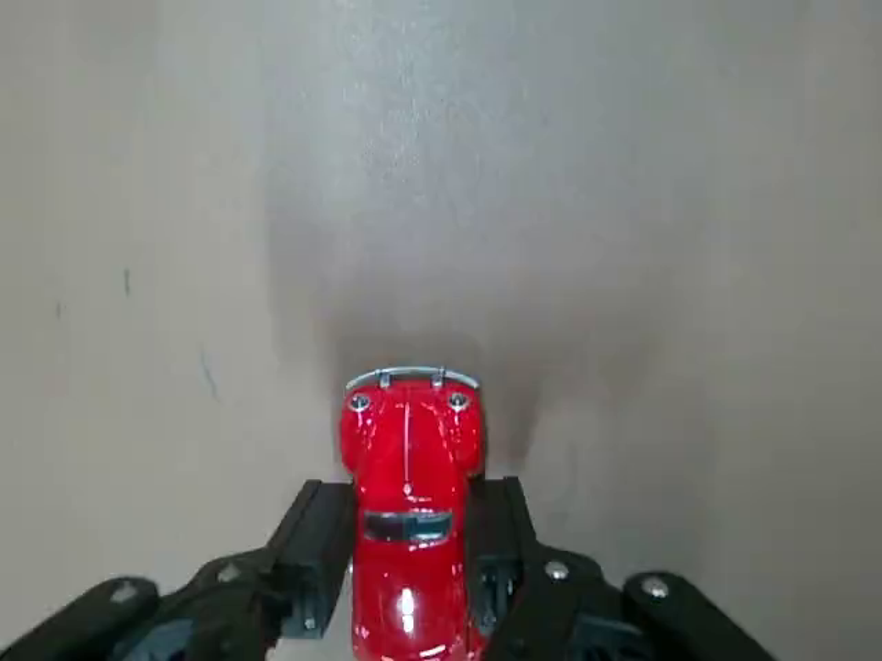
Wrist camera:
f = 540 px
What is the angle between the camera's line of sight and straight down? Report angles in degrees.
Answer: approx. 8°
